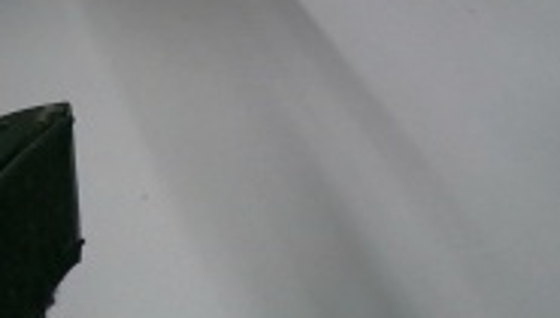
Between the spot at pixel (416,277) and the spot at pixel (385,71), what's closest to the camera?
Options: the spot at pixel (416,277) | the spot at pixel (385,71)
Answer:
the spot at pixel (416,277)
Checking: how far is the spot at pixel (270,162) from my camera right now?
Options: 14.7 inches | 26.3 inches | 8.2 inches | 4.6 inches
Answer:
8.2 inches
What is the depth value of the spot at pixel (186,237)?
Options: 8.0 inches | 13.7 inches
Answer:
8.0 inches
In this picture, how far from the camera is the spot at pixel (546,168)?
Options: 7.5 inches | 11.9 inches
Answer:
7.5 inches
